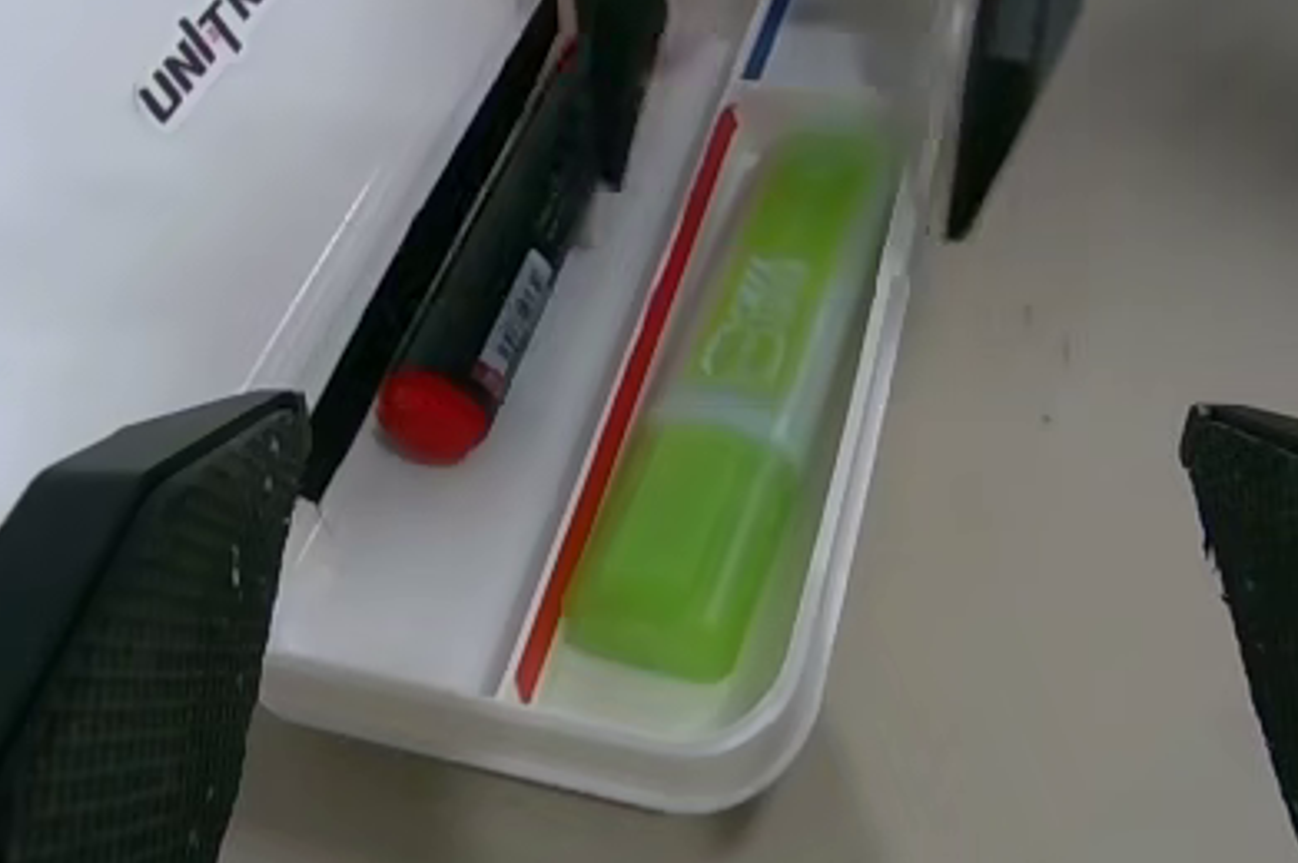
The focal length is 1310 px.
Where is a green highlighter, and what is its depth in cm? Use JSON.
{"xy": [705, 492], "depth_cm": 19.7}
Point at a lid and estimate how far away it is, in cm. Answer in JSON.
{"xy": [78, 154], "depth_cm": 20.1}
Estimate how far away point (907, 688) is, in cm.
18.3
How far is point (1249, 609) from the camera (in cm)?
9.4
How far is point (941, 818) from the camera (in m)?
0.170
